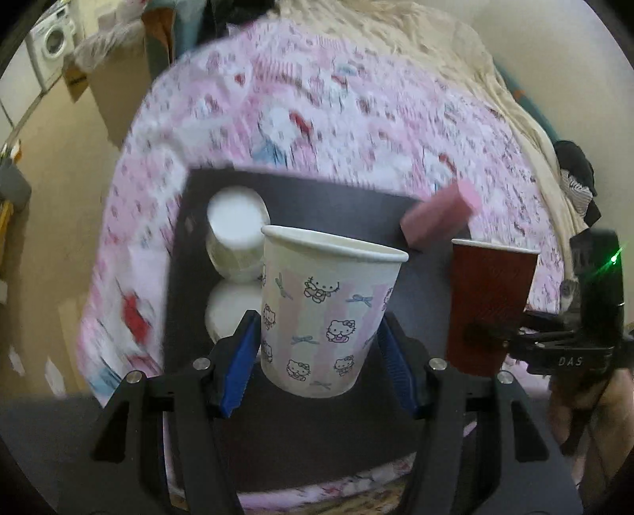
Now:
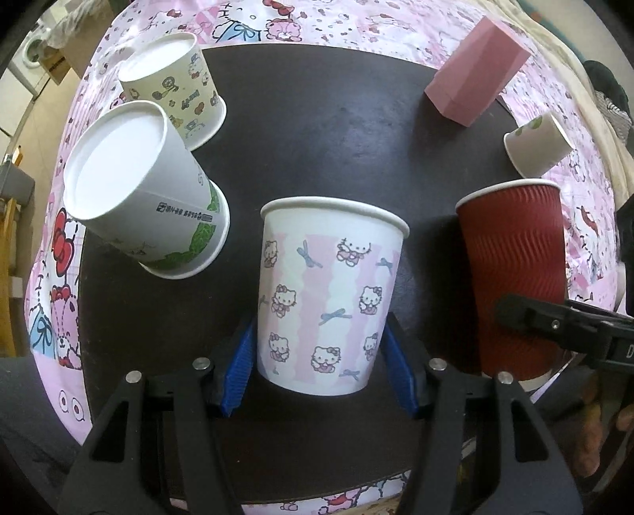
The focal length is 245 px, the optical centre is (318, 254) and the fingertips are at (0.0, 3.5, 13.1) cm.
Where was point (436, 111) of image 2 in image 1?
[406, 243]
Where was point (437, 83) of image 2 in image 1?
[409, 223]
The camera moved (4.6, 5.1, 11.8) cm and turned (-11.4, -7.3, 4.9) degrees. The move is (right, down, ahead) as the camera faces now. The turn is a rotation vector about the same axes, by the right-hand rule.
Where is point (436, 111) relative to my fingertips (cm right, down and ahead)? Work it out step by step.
Match in image 1: (406, 243)
Lens distortion: too large to triangulate
Depth: about 19.7 cm
Right of the camera: about 12.0 cm
Down from the camera: about -14.6 cm
Offset = (right, down, depth) - fingertips = (12.0, -14.6, 19.7) - (0.0, 3.5, 13.1) = (12.0, -18.1, 6.6) cm
Would closing now pinch that exact spot? no
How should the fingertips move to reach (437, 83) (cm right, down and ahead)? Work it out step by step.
Match in image 1: (409, 223)
Lens distortion: too large to triangulate
Depth: about 18.0 cm
Right of the camera: about 12.0 cm
Down from the camera: about -17.2 cm
Offset = (right, down, depth) - fingertips = (12.0, -17.2, 18.0) - (0.0, 3.5, 13.1) = (12.0, -20.7, 4.9) cm
Would closing now pinch that exact spot? no
